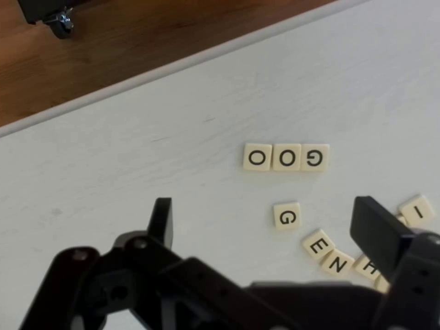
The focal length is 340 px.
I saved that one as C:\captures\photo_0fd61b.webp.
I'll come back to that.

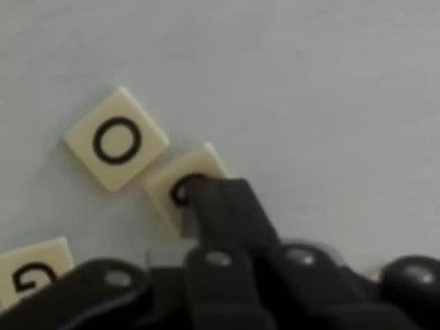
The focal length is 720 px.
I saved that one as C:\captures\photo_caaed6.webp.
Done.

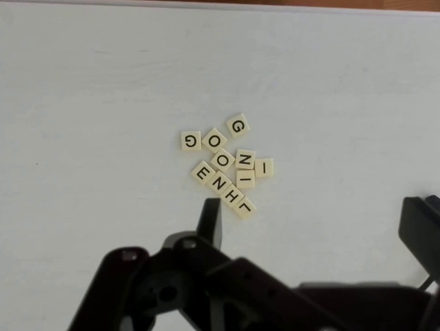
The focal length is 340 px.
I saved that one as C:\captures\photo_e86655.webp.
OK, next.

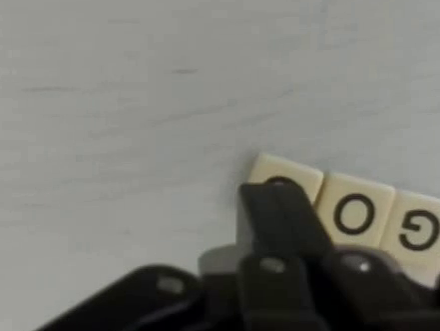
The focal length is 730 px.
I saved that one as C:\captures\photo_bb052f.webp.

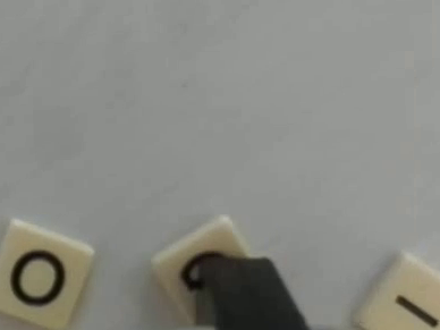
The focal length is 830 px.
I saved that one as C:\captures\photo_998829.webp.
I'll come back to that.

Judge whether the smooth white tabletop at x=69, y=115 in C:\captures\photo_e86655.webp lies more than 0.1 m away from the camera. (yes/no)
yes
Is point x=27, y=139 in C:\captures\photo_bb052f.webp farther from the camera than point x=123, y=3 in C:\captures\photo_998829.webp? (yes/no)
yes
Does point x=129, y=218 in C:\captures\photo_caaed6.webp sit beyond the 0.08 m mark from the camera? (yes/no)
yes
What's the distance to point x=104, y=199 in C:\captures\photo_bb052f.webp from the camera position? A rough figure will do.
0.20 m
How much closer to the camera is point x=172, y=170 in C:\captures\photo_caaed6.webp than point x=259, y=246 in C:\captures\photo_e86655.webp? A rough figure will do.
0.19 m
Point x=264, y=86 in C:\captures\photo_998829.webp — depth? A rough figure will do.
0.18 m
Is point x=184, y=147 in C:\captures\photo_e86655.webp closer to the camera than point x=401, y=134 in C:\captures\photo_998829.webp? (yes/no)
no
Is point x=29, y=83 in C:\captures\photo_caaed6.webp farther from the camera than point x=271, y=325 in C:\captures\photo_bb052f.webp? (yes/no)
yes
